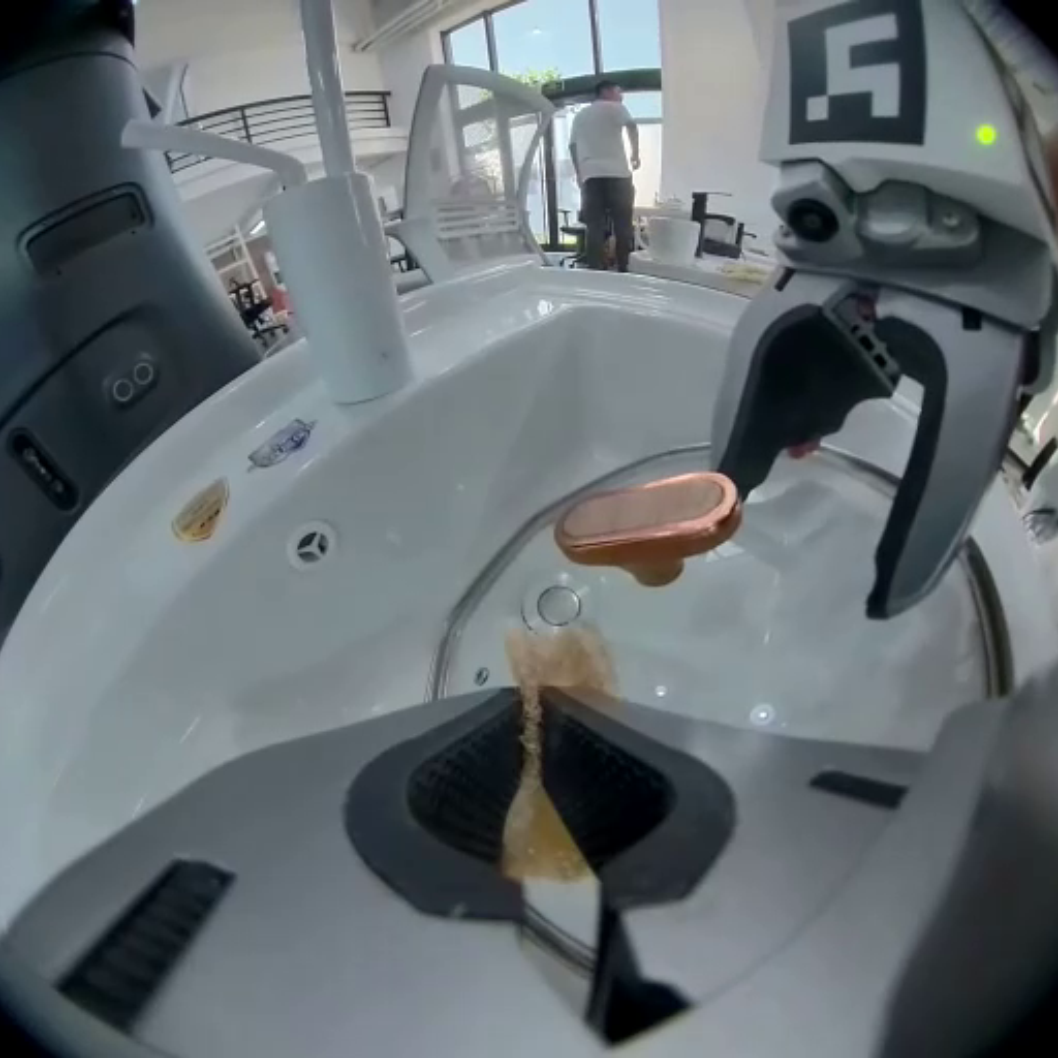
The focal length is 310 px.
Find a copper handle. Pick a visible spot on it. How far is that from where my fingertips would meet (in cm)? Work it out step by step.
Where the fingertips would meet: at (546, 670), depth ~ 11.0 cm
Copper handle: at (649, 521), depth ~ 10.9 cm
Ahead = object depth - fingertip depth = 10.9 - 11.0 = -0.1 cm
Right of the fingertips ~ 3.8 cm
Down from the fingertips ~ -5.6 cm
Straight-line distance = sqrt(ahead**2 + right**2 + down**2) = sqrt((-0.1)**2 + 3.8**2 + (-5.6)**2) = 6.8 cm
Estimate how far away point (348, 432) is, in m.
0.145
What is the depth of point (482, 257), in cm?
62.3
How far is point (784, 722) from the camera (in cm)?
16.3
